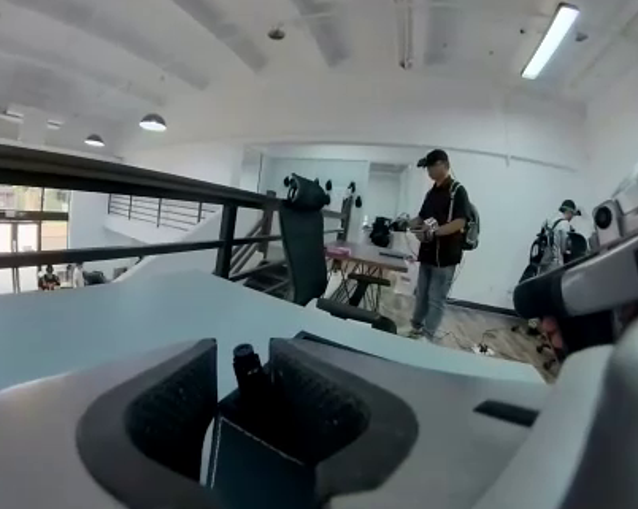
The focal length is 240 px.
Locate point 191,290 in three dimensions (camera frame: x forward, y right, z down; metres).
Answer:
(0.522, -0.302, 0.097)

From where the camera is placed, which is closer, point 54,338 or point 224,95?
point 54,338

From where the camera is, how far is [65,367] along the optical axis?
16.8cm

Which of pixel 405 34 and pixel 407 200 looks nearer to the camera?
pixel 405 34

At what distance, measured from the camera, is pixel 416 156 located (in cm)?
433.7

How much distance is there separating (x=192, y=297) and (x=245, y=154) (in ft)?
17.460

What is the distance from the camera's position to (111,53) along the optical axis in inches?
88.84

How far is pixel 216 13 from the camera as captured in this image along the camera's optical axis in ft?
7.507

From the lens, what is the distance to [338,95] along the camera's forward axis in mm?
3823

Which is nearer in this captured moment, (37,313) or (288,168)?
(37,313)

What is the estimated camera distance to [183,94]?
13.987 ft

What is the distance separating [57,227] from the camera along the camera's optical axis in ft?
13.748

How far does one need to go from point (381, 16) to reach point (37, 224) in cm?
902.1

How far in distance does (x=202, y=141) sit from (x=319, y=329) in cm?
553.2

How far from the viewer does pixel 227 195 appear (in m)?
0.891

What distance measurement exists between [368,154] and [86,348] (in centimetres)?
556.0

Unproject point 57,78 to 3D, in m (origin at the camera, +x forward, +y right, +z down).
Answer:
(2.075, -4.947, -3.516)

